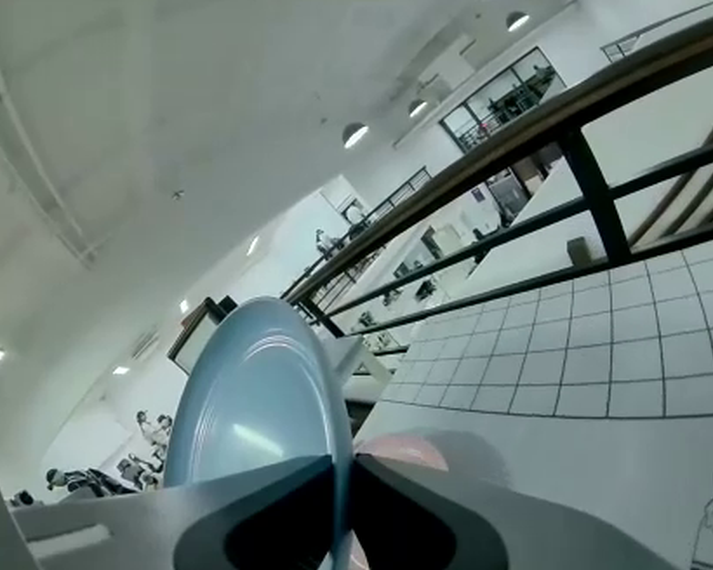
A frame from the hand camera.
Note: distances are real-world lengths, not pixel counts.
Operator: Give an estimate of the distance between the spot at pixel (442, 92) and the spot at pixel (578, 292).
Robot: 6.93 m
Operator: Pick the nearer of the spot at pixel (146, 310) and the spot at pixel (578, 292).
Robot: The spot at pixel (578, 292)
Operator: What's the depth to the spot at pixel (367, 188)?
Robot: 6.30 m
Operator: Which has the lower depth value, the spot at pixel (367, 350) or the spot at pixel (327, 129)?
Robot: The spot at pixel (367, 350)
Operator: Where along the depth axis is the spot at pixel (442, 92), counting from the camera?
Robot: 5.41 m
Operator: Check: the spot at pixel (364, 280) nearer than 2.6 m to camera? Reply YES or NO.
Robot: NO
